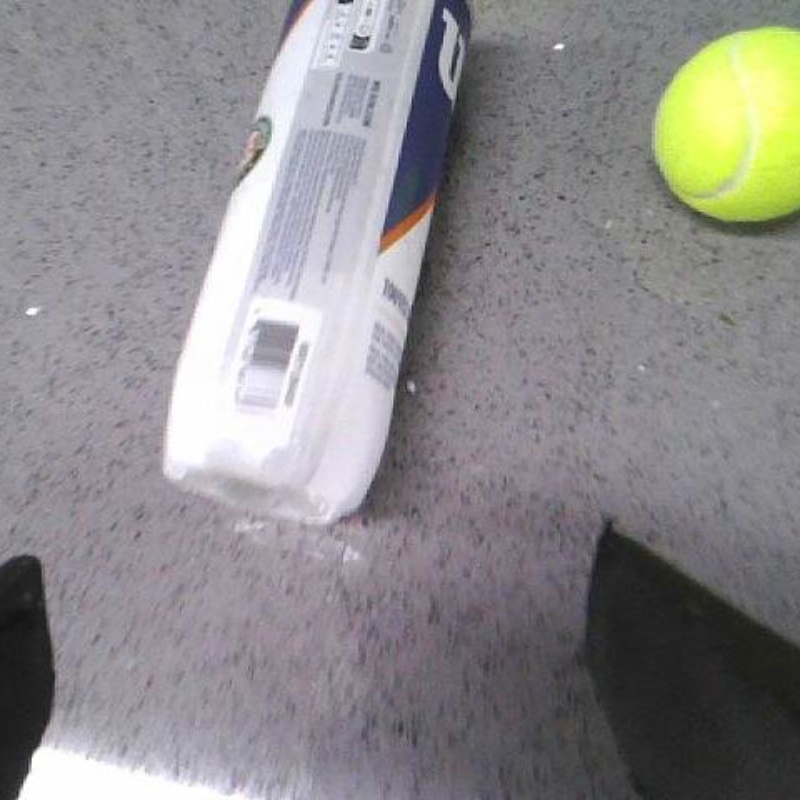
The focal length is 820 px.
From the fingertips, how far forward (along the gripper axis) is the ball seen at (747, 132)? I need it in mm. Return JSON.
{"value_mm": 191}
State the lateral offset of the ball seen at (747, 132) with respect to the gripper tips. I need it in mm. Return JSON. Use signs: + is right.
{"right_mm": 144}
